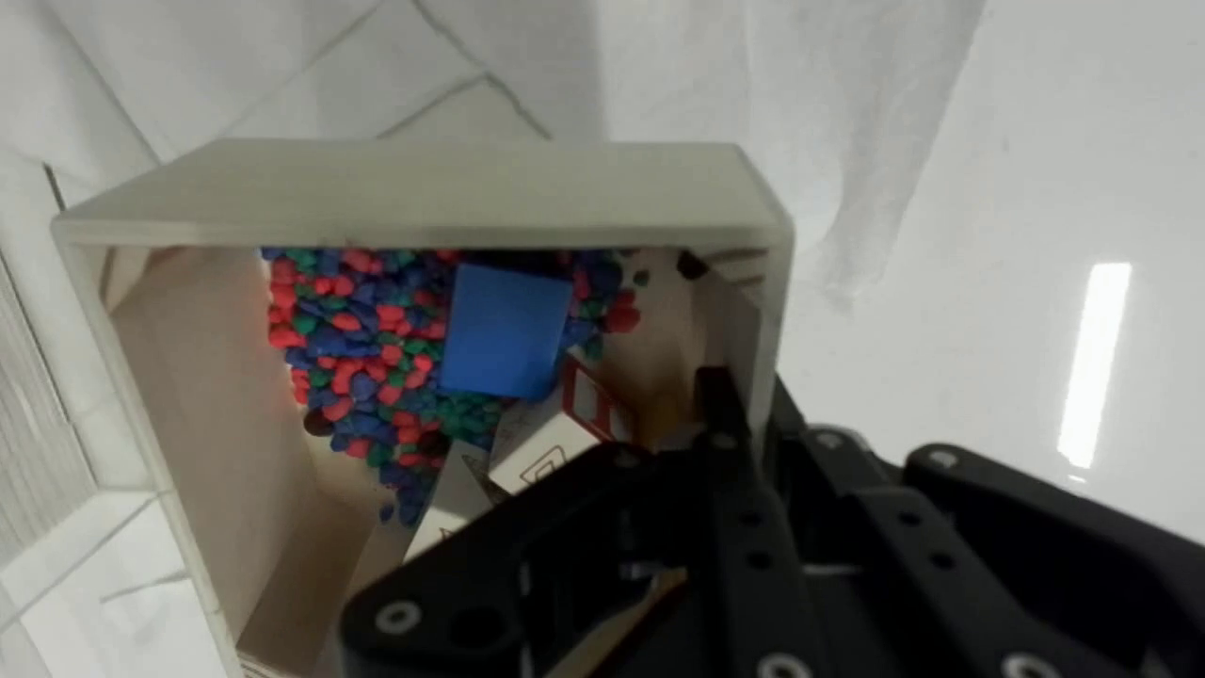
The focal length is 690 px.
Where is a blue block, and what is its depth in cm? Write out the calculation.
Position in the image: (508, 312)
Edges: (494, 395), (516, 272)
Size in pixels = √((516 − 494)² + (395 − 272)²) = 125 px
Actual size ≈ 3.9 cm
Distance = focal length × actual size ÷ size in pixels = 690 × 3.9 ÷ 125 = 21.5 cm
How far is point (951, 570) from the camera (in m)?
0.087
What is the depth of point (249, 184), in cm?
14.7
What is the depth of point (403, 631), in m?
0.082
